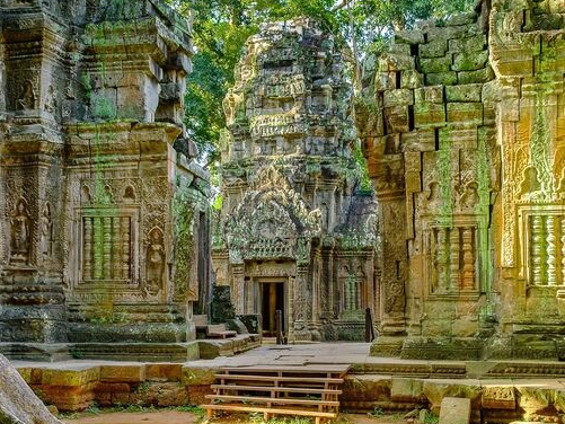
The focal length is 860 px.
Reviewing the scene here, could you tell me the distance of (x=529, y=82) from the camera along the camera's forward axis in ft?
32.0

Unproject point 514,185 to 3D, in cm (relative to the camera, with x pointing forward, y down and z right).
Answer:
(969, -30, 257)

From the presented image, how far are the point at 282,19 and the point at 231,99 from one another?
3.28 metres

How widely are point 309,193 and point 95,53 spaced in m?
12.5

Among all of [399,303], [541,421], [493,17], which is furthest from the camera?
[399,303]

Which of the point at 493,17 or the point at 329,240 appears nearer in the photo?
the point at 493,17

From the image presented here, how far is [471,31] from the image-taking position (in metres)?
11.0

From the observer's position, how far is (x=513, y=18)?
32.2 ft

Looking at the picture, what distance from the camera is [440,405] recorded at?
8.78m

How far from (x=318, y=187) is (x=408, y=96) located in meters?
12.3

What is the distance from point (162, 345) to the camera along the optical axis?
1034cm

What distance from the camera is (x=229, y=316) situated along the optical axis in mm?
14601

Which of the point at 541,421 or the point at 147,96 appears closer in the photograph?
the point at 541,421

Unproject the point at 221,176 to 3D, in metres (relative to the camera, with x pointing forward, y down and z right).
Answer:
(24.45, -1.02, -1.74)

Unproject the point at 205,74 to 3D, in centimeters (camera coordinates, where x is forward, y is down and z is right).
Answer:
(2793, -449, -251)

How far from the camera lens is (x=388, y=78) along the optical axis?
439 inches

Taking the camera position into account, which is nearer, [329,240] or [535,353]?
[535,353]

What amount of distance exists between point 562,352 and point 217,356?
4.23 metres

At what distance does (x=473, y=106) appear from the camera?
10.7 m

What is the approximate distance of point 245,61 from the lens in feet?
80.2

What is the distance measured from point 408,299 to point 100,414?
4441 mm

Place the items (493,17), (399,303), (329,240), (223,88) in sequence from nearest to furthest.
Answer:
(493,17), (399,303), (329,240), (223,88)

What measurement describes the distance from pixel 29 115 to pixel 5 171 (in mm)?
785
